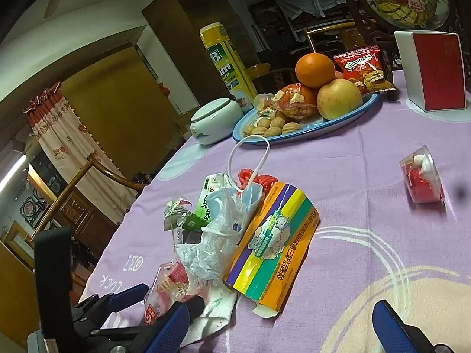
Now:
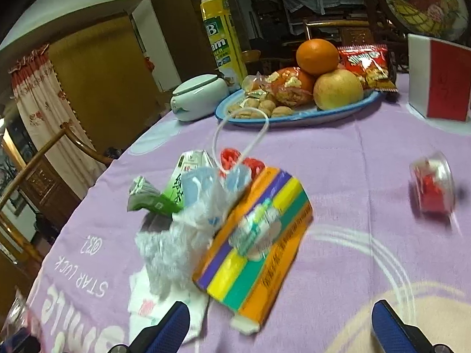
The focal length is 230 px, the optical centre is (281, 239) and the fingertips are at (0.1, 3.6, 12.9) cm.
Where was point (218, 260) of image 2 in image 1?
[241, 262]
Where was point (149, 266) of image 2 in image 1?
[189, 270]
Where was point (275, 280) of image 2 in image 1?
[288, 275]
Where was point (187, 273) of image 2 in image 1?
[218, 273]
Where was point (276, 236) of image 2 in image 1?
[287, 239]
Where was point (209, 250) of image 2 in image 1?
[235, 254]
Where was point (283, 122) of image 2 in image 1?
[292, 138]
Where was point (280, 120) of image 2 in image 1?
[288, 136]
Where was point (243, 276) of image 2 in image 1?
[260, 273]
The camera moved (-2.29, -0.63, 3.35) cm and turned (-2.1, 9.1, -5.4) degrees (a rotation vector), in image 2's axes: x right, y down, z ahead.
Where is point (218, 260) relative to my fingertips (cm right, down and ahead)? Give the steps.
Match in image 1: (241, 262)
Lens distortion: small
Corrected for the turn = (241, 262) rotated by (2.1, -9.1, 5.4) degrees = (200, 249)
Parallax in x = 200 - 218 = -18 px
Pixels from centre = 200 - 281 = -81 px
Depth = (focal length * move right - pixels from centre * move ahead) / parallax = (230 * (-2.29) - (-81) * 3.35) / (-18) = (-526.7 - (-271.35)) / (-18) = -255.35 / (-18) = 14.2 cm
Right of the camera ~ -4.0 cm
Down from the camera ~ 1.4 cm
From the fingertips = (right, down, depth) - fingertips = (-4.0, 1.4, 14.2) - (0.1, 3.6, 12.9) = (-4.1, -2.2, 1.3) cm
Between the fingers? no
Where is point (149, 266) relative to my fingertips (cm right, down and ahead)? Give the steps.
Match in image 1: (189, 270)
Lens distortion: too large to triangulate
Depth ~ 14.6 cm
Right of the camera ~ -9.6 cm
Down from the camera ~ 2.0 cm
From the fingertips = (right, down, depth) - fingertips = (-9.6, 2.0, 14.6) - (0.1, 3.6, 12.9) = (-9.7, -1.6, 1.7) cm
Between the fingers? no
